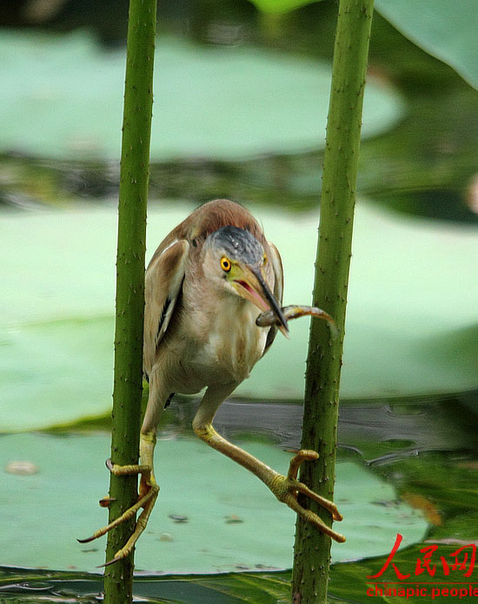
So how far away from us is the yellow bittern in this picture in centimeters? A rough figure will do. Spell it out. sixty-seven centimetres
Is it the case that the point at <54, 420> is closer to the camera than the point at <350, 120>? no
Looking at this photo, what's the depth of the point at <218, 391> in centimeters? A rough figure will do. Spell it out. seventy-three centimetres
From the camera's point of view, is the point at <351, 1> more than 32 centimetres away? yes
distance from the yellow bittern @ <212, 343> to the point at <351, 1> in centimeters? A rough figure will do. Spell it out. eighteen centimetres
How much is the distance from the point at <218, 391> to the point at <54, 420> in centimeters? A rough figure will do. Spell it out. twenty-one centimetres
